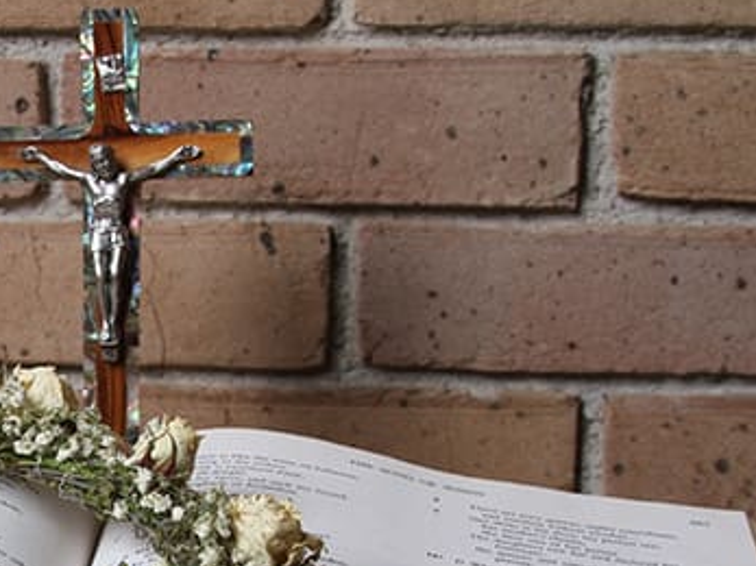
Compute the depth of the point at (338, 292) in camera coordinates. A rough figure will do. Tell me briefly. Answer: The point at (338, 292) sits about 87 cm away.
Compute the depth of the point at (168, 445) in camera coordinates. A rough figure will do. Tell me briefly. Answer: The point at (168, 445) sits about 71 cm away.
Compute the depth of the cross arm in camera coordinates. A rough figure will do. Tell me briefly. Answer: The cross arm sits about 75 cm away.
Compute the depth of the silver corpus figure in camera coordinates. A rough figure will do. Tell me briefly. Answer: The silver corpus figure sits about 75 cm away.
